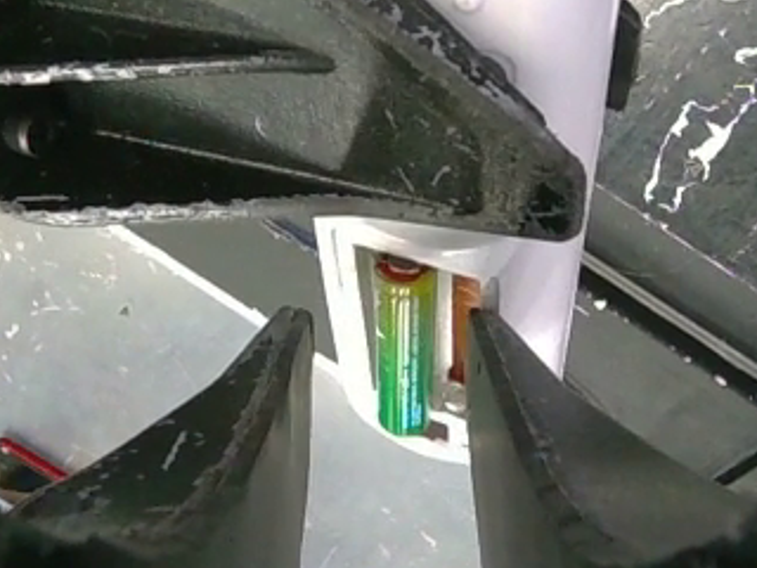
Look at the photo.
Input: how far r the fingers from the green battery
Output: 0.9 centimeters.
